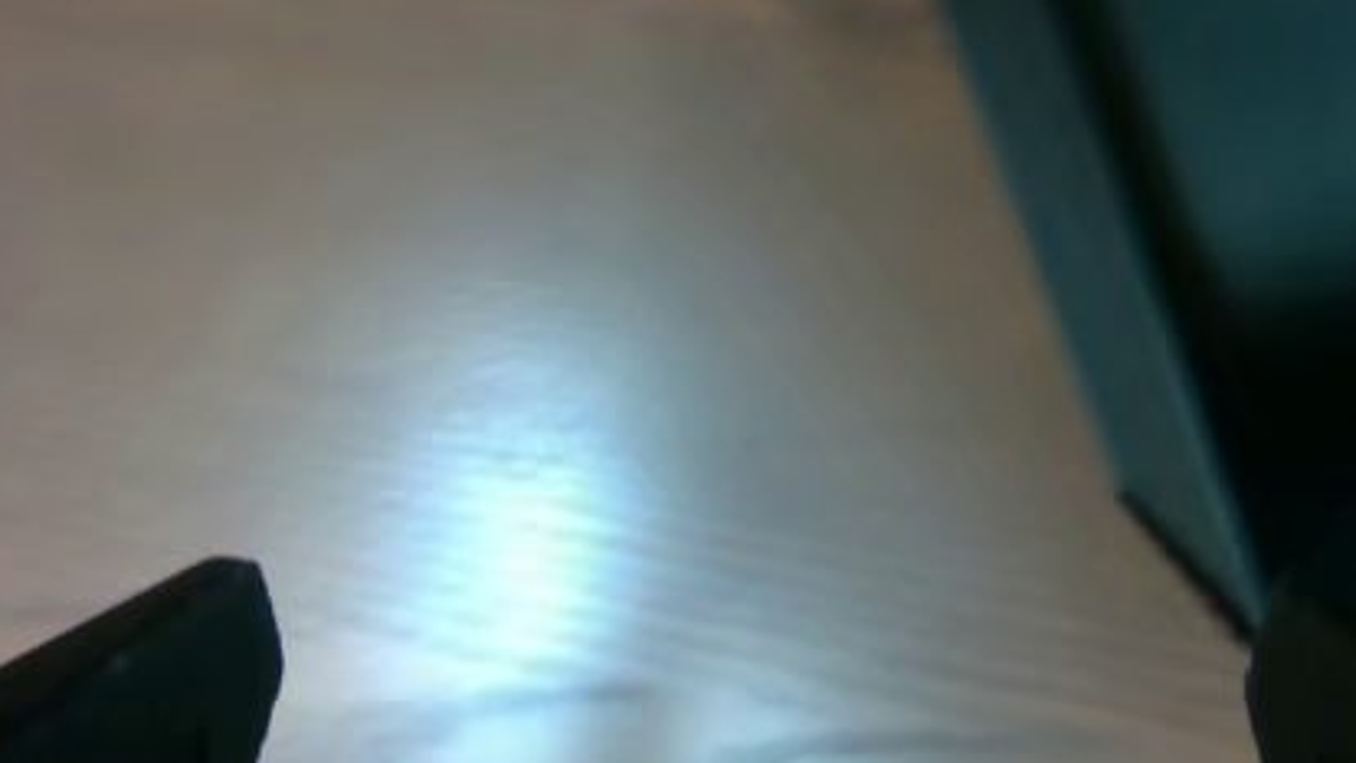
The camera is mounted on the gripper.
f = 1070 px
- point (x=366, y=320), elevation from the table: 0.0 inches.
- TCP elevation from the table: 6.9 inches.
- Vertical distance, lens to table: 10.4 inches.
